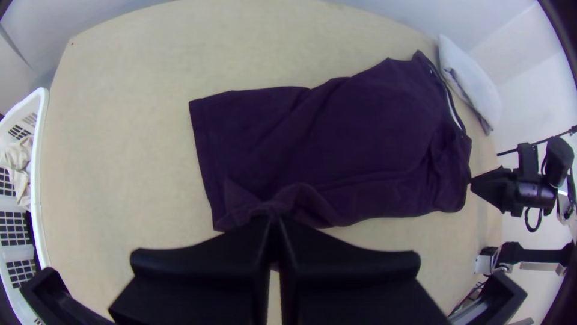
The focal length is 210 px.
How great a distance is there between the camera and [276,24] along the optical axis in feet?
0.949

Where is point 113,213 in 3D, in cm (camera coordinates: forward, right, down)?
(19.7, -19.9, 5.8)

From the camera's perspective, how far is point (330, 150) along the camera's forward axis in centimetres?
23.8

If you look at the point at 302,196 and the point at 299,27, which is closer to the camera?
the point at 302,196

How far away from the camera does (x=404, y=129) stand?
9.92 inches

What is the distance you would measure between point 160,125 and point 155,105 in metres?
0.031

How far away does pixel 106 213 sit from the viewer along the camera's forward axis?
19.4 cm

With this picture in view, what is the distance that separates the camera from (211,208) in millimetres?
220

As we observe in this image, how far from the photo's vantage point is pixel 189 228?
214 millimetres

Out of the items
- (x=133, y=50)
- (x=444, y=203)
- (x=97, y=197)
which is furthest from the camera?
(x=444, y=203)

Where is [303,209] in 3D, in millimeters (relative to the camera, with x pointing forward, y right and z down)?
(227, 33, 48)

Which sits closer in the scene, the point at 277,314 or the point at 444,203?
the point at 277,314

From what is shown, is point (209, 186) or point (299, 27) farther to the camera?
point (299, 27)

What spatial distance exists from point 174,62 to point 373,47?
0.360 m

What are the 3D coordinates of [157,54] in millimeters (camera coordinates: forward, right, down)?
(242, -175, -168)

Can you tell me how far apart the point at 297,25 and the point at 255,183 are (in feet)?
0.919

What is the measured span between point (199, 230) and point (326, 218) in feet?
0.469

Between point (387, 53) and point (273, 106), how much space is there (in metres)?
0.299

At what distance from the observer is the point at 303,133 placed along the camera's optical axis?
0.236 m

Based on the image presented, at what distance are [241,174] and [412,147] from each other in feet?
0.786

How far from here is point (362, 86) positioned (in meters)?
0.256

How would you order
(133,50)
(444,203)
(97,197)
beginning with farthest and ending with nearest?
1. (444,203)
2. (133,50)
3. (97,197)

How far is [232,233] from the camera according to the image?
0.074 m
